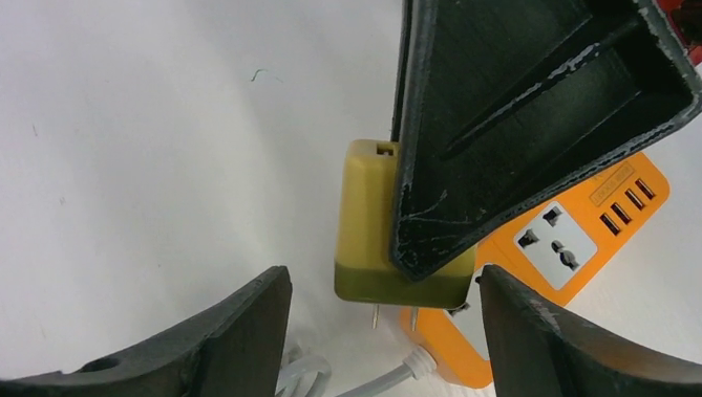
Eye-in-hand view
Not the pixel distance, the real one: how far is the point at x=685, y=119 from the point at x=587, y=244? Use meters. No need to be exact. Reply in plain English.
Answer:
About 0.14 m apart.
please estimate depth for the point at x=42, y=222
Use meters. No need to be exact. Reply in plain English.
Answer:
0.25 m or so.
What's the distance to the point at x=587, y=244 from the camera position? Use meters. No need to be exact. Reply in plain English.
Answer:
Somewhere near 0.22 m.
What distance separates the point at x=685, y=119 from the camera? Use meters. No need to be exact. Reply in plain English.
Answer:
0.09 m, roughly.
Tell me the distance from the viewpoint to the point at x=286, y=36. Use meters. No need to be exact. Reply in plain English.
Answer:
It's roughly 0.28 m from the lens.
